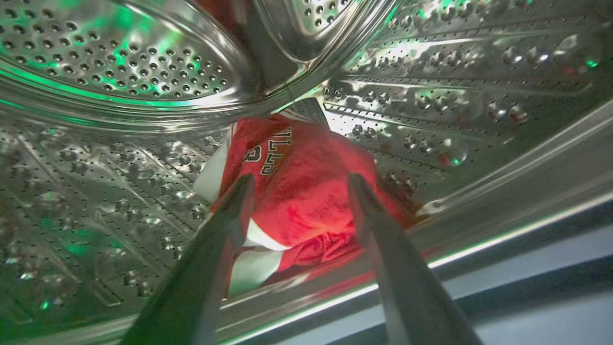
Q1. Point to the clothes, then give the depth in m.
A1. (306, 211), 0.16 m

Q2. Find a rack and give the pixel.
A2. Not in view.

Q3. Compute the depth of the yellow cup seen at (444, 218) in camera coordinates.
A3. No yellow cup in view.

